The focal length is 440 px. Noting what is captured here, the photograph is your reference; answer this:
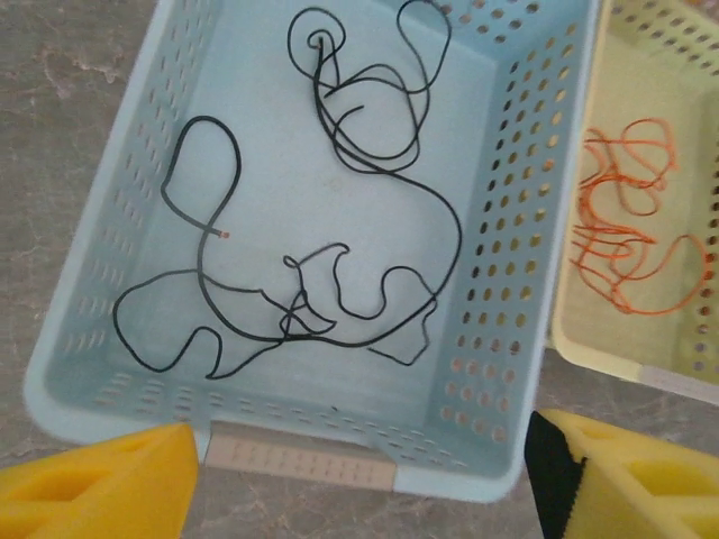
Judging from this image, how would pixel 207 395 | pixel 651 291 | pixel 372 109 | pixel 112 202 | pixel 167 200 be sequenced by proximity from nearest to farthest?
pixel 112 202
pixel 207 395
pixel 167 200
pixel 372 109
pixel 651 291

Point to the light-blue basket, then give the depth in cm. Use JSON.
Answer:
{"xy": [528, 225], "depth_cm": 24.8}

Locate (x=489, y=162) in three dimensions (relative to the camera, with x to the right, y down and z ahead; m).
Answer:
(0.092, -0.074, 0.300)

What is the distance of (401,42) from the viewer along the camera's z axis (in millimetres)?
298

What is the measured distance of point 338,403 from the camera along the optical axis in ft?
0.872

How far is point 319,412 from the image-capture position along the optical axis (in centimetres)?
24.5

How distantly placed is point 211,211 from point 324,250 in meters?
0.069

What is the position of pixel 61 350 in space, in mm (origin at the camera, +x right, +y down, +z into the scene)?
(-107, 29, 160)

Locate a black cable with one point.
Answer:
(298, 320)

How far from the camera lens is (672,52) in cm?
36.8

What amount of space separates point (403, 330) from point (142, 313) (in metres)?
0.153

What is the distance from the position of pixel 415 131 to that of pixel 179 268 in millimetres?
174

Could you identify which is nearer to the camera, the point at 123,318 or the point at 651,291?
the point at 123,318

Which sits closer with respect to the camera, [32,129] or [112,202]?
[112,202]

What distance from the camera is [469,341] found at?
10.41 inches

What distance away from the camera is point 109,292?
200mm

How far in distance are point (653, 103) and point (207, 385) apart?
0.416m

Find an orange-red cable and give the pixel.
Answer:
(624,241)

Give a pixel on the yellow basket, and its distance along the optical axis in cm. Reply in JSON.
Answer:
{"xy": [674, 34], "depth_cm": 35.1}

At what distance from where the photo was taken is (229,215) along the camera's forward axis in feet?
0.827

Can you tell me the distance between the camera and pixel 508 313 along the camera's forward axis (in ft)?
0.792
